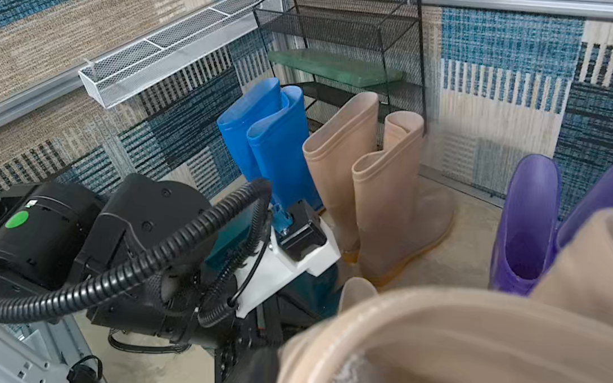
[request] Depth check: which is nearer the camera, the surface at (x=499, y=159) or the surface at (x=590, y=69)? Tell me briefly.
[reply] It's the surface at (x=590, y=69).
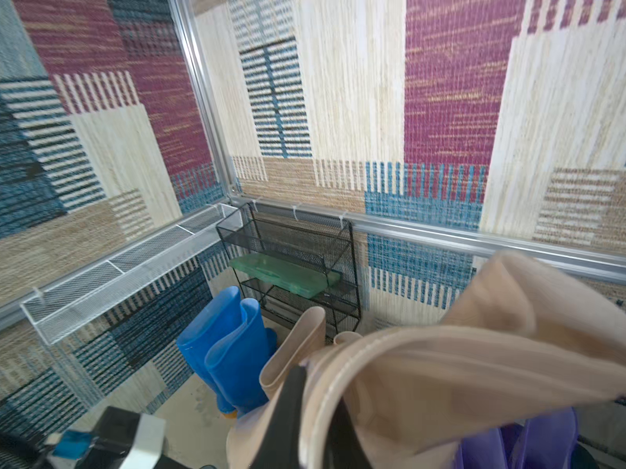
[request] Depth check: which is nearer the camera, the surface at (x=191, y=193) or the surface at (x=433, y=34)? Tell me briefly.
[reply] It's the surface at (x=433, y=34).
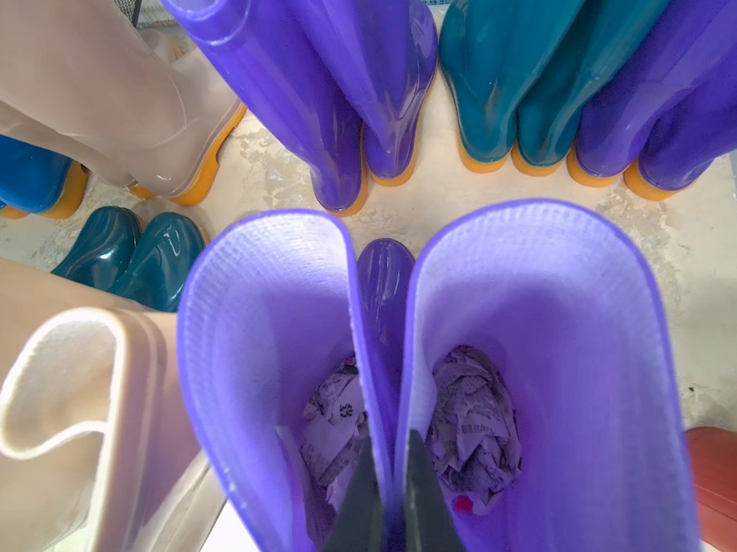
[request] Depth check: which is nearer the camera, the surface at (x=714, y=54) or the surface at (x=277, y=168)? Tell me briefly.
[reply] It's the surface at (x=714, y=54).
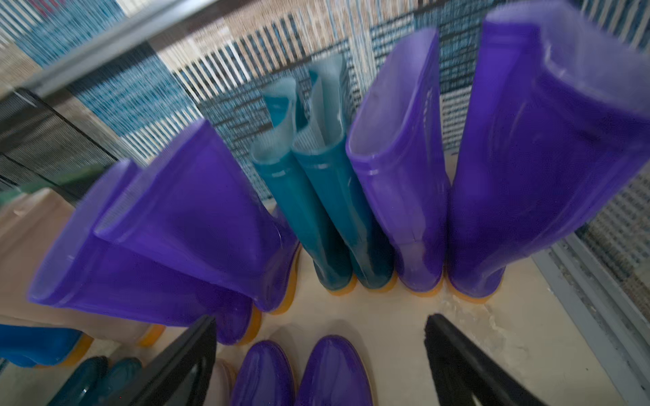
[request] Depth check: which is nearer the camera, the surface at (x=177, y=114) or the surface at (x=296, y=305)? Tell me briefly.
[reply] It's the surface at (x=296, y=305).
